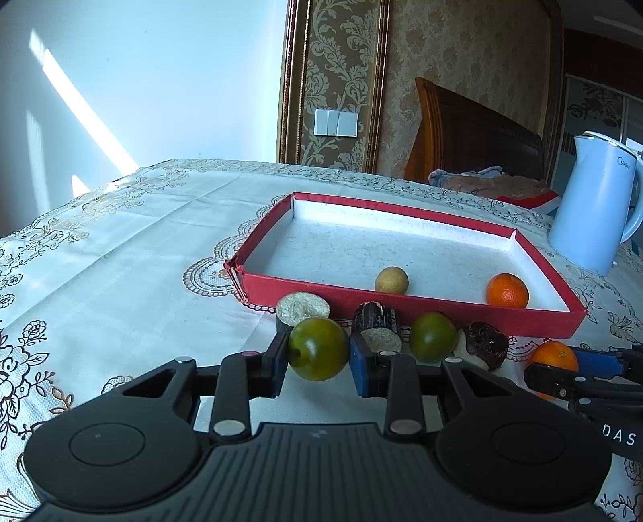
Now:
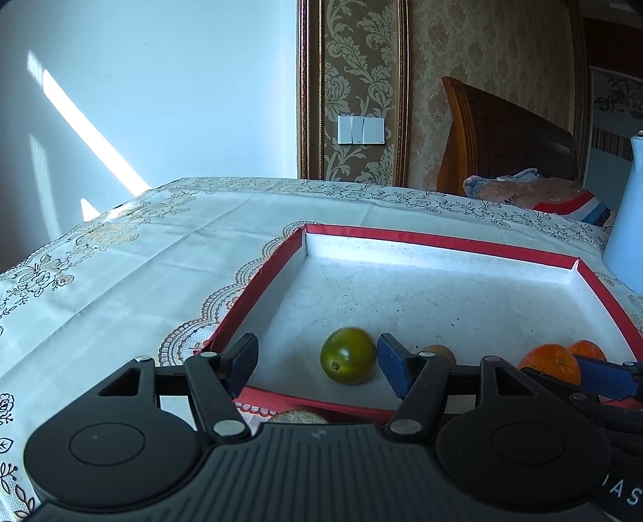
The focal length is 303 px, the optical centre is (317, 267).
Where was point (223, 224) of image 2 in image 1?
[219, 195]
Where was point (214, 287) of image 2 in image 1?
[221, 237]
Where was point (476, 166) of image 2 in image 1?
[441, 161]
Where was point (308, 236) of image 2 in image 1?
[295, 201]
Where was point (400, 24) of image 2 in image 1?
[380, 28]
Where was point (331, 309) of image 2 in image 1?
[315, 251]
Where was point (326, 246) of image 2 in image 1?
[310, 210]
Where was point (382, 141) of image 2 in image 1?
[354, 134]
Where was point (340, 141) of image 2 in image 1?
[316, 132]
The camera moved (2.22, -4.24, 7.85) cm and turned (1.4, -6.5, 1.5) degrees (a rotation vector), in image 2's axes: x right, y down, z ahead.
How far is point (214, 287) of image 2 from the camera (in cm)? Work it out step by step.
Match in image 1: (221, 237)
Lens distortion: small
Without the rotation = (221, 237) rotated by (-1.4, 6.5, -1.5) degrees = (257, 247)
Disparity in x = 257 - 214 = 43 px
Pixels from centre = 257 - 317 = -60 px
Depth = (focal length * move right - pixels from centre * move ahead) / disparity = (303 * 2.22 - (-60) * 7.85) / 43 = (672.66 - (-471)) / 43 = 1143.66 / 43 = 26.6 cm
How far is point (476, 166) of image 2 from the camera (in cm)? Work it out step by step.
Match in image 1: (441, 161)
Lens distortion: too large to triangulate
Depth by eye ~ 104.6 cm
